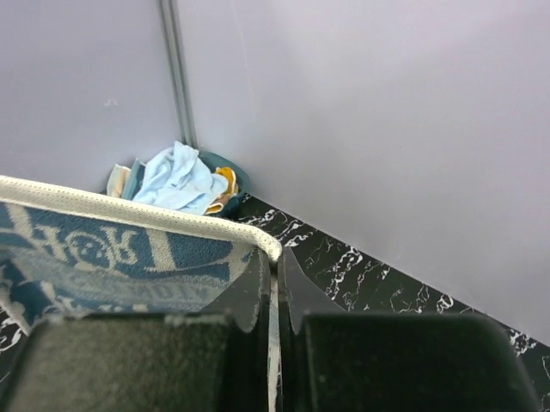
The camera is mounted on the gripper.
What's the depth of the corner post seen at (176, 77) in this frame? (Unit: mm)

827

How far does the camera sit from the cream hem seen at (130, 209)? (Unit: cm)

13.8

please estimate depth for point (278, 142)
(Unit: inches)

30.2

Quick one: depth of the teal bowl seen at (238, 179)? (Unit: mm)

870

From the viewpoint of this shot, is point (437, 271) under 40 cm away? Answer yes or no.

no

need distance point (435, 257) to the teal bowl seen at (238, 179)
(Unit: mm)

494

